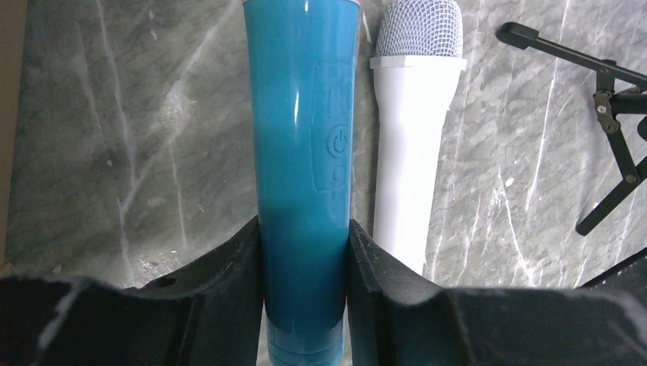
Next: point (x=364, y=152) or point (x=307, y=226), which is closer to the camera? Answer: That would be point (x=307, y=226).
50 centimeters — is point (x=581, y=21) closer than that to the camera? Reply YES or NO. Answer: YES
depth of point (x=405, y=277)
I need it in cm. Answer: Close to 8.2 centimeters.
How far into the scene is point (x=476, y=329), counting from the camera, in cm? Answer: It's roughly 3.2 centimeters from the lens.
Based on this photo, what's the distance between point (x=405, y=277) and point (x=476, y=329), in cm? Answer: About 5.1 centimeters.
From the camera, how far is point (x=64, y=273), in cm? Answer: Roughly 17.0 centimeters from the viewpoint.
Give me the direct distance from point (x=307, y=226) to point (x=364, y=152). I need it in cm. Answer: Just about 11.1 centimeters.
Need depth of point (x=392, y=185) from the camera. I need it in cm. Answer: It's 18.5 centimeters away.
